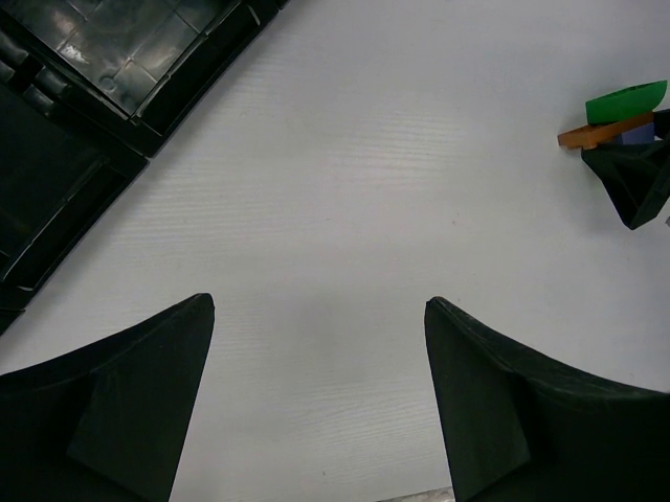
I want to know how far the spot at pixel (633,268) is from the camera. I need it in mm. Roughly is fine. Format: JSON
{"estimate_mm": 390}
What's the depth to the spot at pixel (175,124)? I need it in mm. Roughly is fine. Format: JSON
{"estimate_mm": 242}
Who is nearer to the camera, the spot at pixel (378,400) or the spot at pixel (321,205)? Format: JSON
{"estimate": "spot at pixel (321,205)"}
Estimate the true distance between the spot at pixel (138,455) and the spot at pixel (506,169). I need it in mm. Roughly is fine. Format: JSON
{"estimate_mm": 328}
